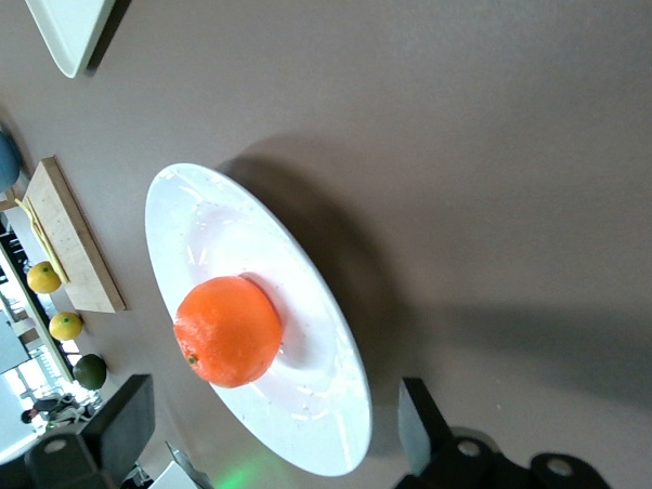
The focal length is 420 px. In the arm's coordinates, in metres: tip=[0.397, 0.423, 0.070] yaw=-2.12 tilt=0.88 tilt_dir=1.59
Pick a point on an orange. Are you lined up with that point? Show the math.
Orange: pixel (226, 325)
Going straight down, the gripper lands at: (347, 333)
Offset right in the picture ≈ -0.084 m
Offset up in the picture ≈ -0.043 m
Picture right, in the arm's axes = (cos(yaw), sin(yaw)) = (cos(-2.12), sin(-2.12)) = (-0.522, -0.853)
Picture up, in the arm's axes = (-sin(yaw), cos(yaw)) = (0.853, -0.522)
Move = offset right × picture right + offset up × picture up = -0.084 × (-0.522, -0.853) + (-0.043) × (0.853, -0.522) = (0.007, 0.094) m
Target = tip + move = (0.397, 0.423) + (0.007, 0.094) = (0.404, 0.517) m
Distance to move = √(0.007² + 0.094²) = 0.094 m
Lined up (within 0.02 m)? 0.094 ≥ 0.02, so no
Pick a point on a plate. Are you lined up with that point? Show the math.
Plate: pixel (210, 229)
Going straight down, the gripper lands at: (347, 333)
Offset right in the picture ≈ -0.141 m
Offset up in the picture ≈ -0.013 m, after correcting for the viewing angle (in raw pixels, the point is above the landing spot)
Picture right, in the arm's axes = (cos(yaw), sin(yaw)) = (cos(-2.12), sin(-2.12)) = (-0.522, -0.853)
Picture up, in the arm's axes = (-sin(yaw), cos(yaw)) = (0.853, -0.522)
Move = offset right × picture right + offset up × picture up = -0.141 × (-0.522, -0.853) + (-0.013) × (0.853, -0.522) = (0.063, 0.127) m
Target = tip + move = (0.397, 0.423) + (0.063, 0.127) = (0.460, 0.550) m
Distance to move = √(0.063² + 0.127²) = 0.142 m
Lined up (within 0.02 m)? 0.142 ≥ 0.02, so no
